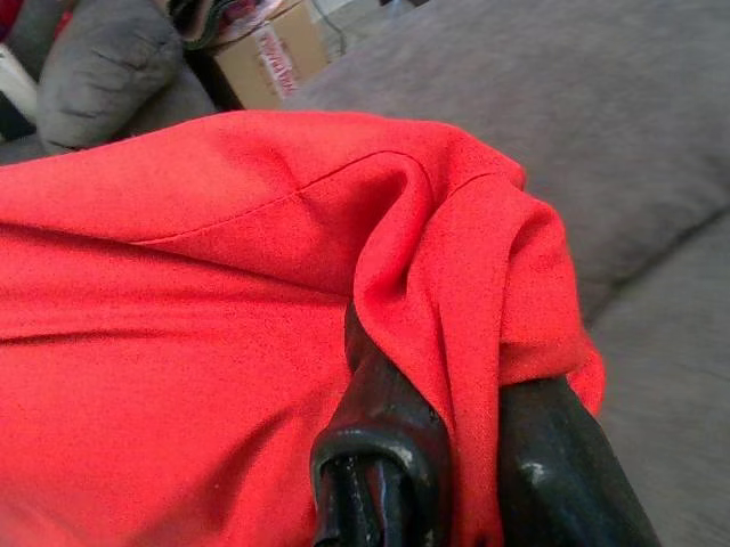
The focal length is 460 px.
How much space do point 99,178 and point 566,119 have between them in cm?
25.0

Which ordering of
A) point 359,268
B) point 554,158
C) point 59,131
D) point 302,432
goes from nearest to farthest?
point 359,268 < point 302,432 < point 554,158 < point 59,131

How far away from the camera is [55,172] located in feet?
0.320

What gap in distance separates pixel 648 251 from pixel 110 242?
0.281 meters

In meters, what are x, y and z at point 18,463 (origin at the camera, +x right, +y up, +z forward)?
(-0.078, -0.043, 0.104)

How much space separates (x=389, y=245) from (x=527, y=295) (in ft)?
0.073

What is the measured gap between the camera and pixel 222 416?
0.098 metres

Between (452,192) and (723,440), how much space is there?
24.1cm

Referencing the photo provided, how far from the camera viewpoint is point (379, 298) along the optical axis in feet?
0.232

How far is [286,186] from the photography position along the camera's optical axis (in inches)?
3.48

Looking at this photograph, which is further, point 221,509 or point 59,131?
point 59,131

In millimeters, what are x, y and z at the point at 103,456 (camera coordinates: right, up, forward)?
(-57, -41, 101)

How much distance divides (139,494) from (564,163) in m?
0.250

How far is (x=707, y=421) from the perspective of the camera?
0.234 meters

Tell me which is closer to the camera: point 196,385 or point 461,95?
point 196,385

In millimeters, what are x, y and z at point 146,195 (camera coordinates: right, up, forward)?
(-44, 15, 94)

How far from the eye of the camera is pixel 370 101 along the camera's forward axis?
0.960 feet

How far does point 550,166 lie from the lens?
0.257 m

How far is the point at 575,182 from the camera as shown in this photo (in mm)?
256

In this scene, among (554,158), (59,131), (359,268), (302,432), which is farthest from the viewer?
(59,131)

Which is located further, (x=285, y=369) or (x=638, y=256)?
(x=638, y=256)

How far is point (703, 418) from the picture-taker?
0.235m

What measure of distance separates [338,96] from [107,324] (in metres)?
0.244
